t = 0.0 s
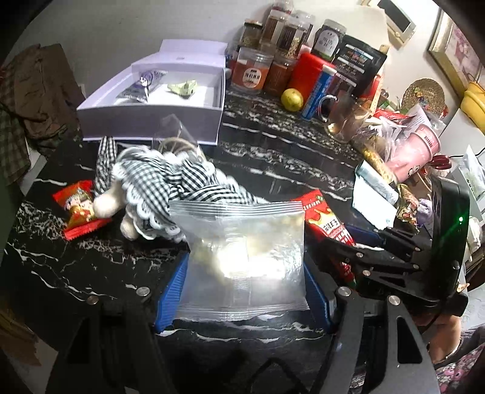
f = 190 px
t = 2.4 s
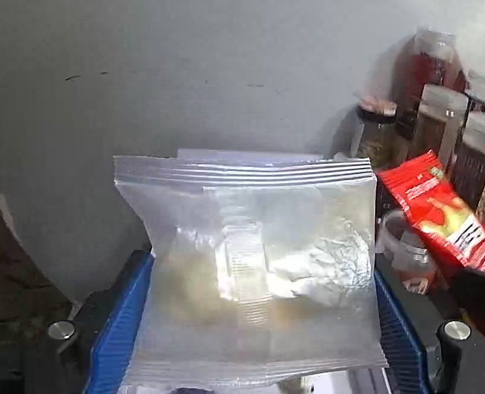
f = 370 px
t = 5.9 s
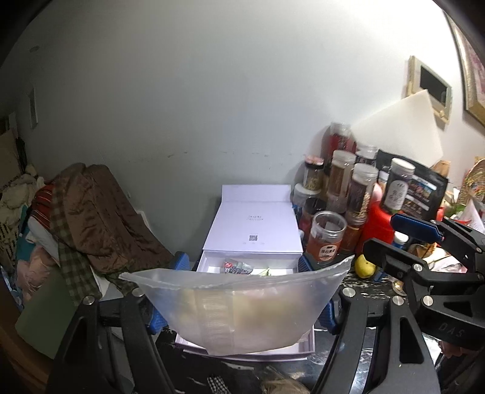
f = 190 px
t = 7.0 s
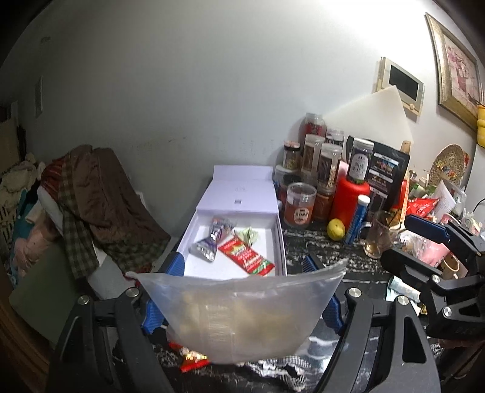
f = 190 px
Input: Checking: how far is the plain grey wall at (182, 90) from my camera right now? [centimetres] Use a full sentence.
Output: In camera coordinates, the plain grey wall at (182, 90) has a depth of 59.5 centimetres.
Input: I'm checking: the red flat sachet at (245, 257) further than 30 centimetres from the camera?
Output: yep
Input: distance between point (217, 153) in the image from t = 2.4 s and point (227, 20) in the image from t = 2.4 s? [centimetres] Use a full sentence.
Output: Point (227, 20) in the image from t = 2.4 s lies at a distance from point (217, 153) in the image from t = 2.4 s of about 19.9 centimetres.
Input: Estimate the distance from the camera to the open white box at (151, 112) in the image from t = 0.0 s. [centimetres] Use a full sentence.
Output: From the look of it, the open white box at (151, 112) in the image from t = 0.0 s is 19.6 centimetres from the camera.
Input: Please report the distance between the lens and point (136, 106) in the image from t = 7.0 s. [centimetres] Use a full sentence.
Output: Point (136, 106) in the image from t = 7.0 s appears at a camera distance of 65.0 centimetres.
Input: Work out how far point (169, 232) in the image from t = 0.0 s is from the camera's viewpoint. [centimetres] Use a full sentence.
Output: The picture puts point (169, 232) in the image from t = 0.0 s at a depth of 12.8 centimetres.
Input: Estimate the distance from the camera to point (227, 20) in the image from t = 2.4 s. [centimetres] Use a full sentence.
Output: The picture puts point (227, 20) in the image from t = 2.4 s at a depth of 47.5 centimetres.
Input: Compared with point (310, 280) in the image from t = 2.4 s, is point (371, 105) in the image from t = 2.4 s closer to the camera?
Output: nope
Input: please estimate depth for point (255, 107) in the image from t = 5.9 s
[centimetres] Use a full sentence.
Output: The z-distance from the camera to point (255, 107) in the image from t = 5.9 s is 48.5 centimetres.
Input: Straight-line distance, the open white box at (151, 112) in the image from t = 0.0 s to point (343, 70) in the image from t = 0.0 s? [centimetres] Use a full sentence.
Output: From the open white box at (151, 112) in the image from t = 0.0 s to point (343, 70) in the image from t = 0.0 s it is 48.1 centimetres.
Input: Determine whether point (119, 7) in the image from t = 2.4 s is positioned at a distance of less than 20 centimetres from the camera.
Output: nope
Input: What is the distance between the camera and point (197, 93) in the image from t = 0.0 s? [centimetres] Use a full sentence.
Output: The camera's distance to point (197, 93) in the image from t = 0.0 s comes out to 33.8 centimetres.
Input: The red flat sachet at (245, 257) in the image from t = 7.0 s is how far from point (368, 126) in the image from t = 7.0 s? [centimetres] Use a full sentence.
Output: The distance of point (368, 126) in the image from t = 7.0 s from the red flat sachet at (245, 257) in the image from t = 7.0 s is about 59.5 centimetres.
